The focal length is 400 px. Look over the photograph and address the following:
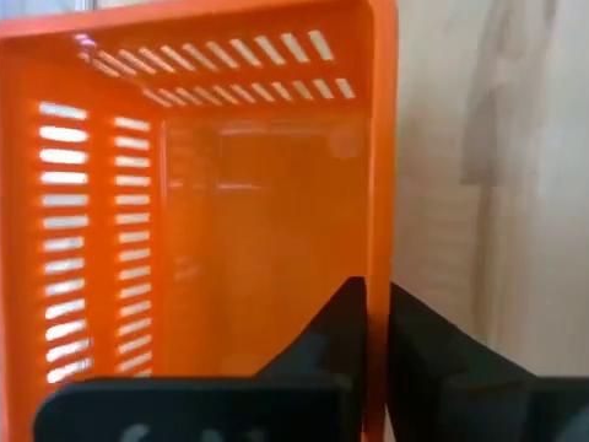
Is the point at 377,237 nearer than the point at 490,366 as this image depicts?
No

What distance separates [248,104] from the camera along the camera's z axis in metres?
0.155

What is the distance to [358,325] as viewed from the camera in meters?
0.074

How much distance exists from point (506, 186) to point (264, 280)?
104mm

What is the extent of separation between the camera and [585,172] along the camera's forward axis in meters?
0.140

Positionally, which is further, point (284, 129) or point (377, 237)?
point (284, 129)

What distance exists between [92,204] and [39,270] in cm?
2.8

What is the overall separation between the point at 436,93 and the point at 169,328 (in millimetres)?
151

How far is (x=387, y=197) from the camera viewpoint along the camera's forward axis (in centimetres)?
8.1

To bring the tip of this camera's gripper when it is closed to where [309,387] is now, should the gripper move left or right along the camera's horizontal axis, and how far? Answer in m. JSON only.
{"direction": "left", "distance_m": 0.020}

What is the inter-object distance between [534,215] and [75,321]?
0.568ft

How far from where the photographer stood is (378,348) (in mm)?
80

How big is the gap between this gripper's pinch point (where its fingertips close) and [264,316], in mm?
69

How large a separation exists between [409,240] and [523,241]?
45mm

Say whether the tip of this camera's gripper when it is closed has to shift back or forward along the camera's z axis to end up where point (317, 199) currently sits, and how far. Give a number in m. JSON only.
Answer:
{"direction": "forward", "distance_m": 0.049}

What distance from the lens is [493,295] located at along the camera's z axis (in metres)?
0.153

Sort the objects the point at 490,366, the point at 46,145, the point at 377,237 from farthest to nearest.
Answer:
the point at 46,145 → the point at 377,237 → the point at 490,366

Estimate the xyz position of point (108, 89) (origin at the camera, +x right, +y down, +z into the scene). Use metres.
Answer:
(-0.065, -0.046, 0.147)

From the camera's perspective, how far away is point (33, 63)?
12.8 cm

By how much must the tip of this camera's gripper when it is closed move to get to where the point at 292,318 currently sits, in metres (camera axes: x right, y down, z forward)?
(-0.021, 0.019, 0.054)

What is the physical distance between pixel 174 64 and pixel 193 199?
0.200 ft

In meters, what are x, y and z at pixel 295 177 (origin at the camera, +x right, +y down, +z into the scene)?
(0.001, -0.017, 0.159)

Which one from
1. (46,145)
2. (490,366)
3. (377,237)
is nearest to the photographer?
(490,366)

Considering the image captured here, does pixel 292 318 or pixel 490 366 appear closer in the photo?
pixel 490 366

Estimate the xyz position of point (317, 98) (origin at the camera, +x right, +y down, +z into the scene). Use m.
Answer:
(0.008, -0.044, 0.144)

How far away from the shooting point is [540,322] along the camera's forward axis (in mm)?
148

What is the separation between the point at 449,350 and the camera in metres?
0.063
